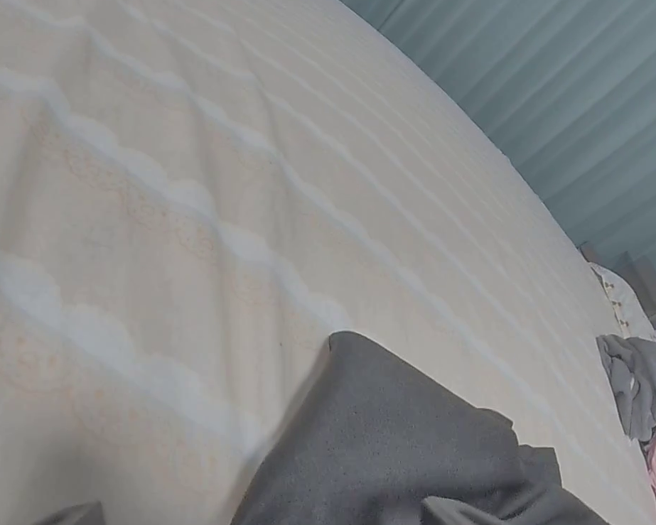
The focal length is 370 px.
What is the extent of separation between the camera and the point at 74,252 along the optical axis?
10.7 cm

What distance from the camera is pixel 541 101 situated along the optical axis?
137.0 cm

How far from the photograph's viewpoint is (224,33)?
308 millimetres

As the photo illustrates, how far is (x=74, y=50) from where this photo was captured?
0.550ft

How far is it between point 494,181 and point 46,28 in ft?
2.376

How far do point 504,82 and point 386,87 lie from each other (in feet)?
3.601

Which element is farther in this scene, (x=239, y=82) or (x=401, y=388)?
(x=239, y=82)

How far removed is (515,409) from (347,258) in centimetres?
17.8

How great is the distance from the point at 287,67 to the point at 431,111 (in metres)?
0.448

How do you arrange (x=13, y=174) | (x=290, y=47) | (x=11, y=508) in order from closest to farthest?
(x=11, y=508)
(x=13, y=174)
(x=290, y=47)

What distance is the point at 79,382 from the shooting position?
0.086 metres

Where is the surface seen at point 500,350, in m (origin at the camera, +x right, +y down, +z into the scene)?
(0.144, 0.068, 0.290)

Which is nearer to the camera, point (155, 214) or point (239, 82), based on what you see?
point (155, 214)

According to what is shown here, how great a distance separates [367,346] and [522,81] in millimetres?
1605

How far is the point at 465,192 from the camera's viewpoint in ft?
1.591

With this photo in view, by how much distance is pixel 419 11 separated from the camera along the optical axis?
129.7 centimetres

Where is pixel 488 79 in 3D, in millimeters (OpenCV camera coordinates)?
(639, -725, 1382)

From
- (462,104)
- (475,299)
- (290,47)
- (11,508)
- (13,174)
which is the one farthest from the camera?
(462,104)

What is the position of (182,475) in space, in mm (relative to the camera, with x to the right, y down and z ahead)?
(-42, 62, 90)

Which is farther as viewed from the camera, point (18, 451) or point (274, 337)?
point (274, 337)

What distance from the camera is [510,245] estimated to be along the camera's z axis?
0.502m

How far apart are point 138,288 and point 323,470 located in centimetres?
8.7

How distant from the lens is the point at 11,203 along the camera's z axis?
99mm
